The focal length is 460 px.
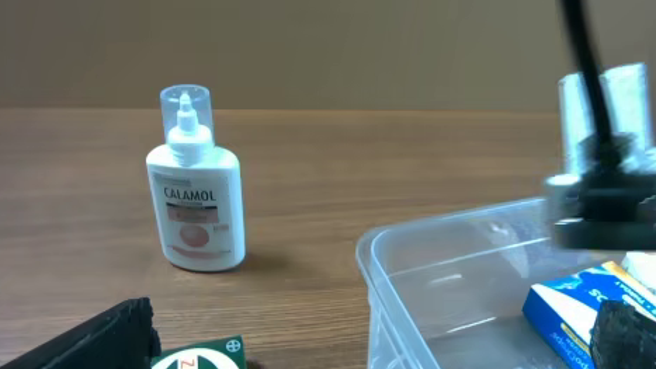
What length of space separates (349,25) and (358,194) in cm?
24.1

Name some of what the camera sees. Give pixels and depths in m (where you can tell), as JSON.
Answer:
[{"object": "blue box", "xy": [586, 319]}, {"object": "white Calamol bottle", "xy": [195, 204], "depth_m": 0.320}]

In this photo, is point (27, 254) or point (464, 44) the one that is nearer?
point (27, 254)

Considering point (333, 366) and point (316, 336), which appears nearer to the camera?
point (333, 366)

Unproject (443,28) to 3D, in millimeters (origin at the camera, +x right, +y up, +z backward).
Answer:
(152, 206, -580)

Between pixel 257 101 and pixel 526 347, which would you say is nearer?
pixel 526 347

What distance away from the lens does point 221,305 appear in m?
0.331

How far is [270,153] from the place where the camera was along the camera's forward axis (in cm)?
51.9

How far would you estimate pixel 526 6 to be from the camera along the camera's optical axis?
1.871 feet

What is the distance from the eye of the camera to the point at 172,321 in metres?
0.318

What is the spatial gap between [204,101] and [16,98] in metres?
0.426

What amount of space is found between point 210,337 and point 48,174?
0.275 m

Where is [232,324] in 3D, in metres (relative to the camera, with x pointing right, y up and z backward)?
(-0.062, -0.093, -0.316)

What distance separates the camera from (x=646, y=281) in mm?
303

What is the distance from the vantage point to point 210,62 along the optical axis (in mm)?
586

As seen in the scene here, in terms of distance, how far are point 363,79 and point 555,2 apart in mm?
279

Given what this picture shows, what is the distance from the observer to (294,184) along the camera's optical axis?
0.466 meters

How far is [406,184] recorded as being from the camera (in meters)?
0.472
